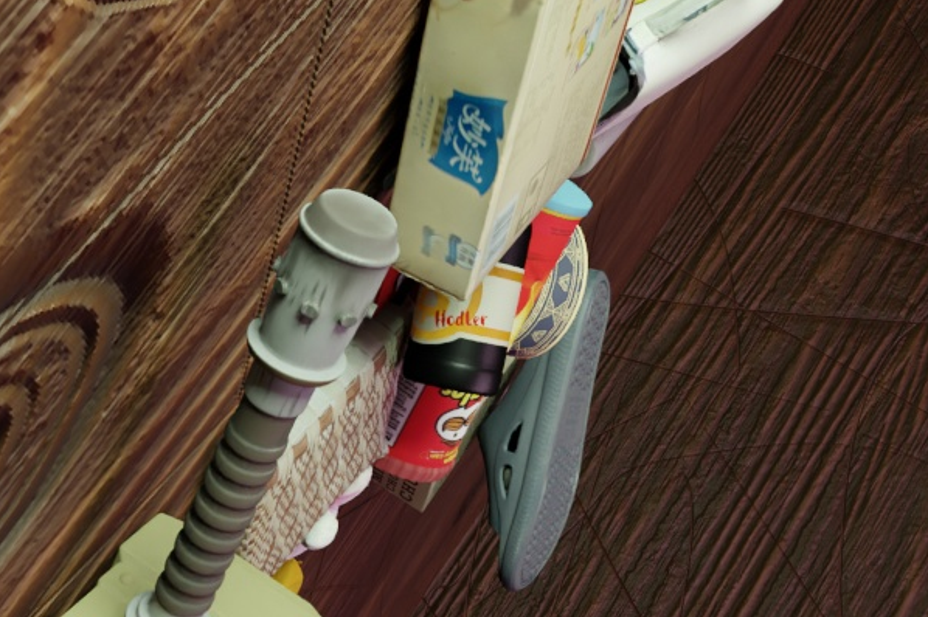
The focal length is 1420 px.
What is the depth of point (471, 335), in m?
0.894
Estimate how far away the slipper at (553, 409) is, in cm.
114.2
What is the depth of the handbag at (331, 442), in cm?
82.6
